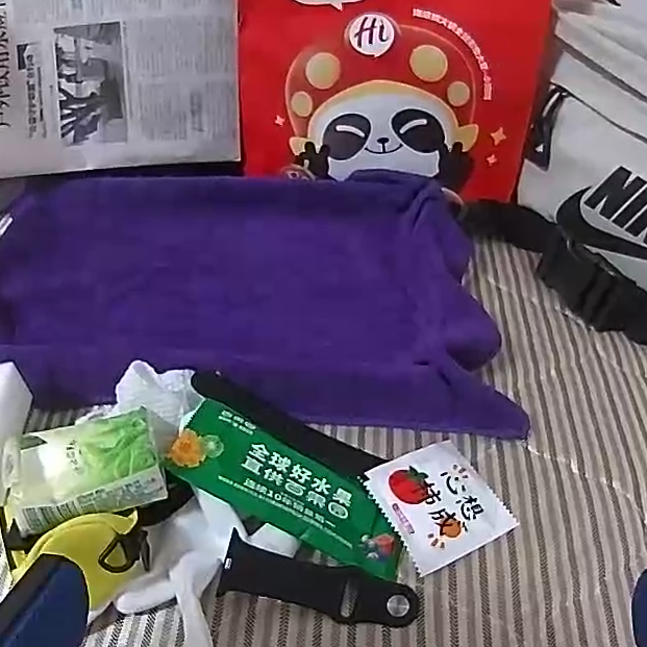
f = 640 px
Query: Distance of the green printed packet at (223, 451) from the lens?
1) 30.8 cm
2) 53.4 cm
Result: 1
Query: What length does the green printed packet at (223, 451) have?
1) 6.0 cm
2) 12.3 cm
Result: 2
